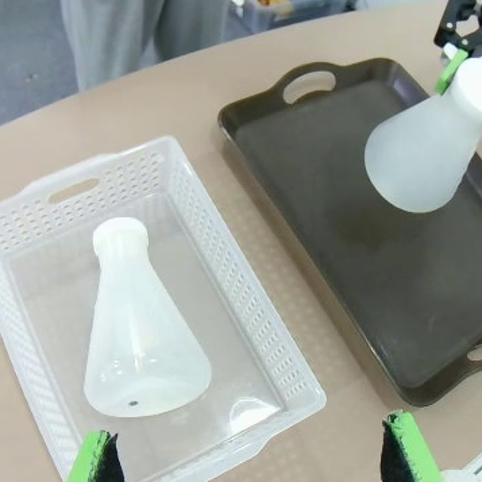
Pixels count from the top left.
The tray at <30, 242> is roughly 211 millimeters across.
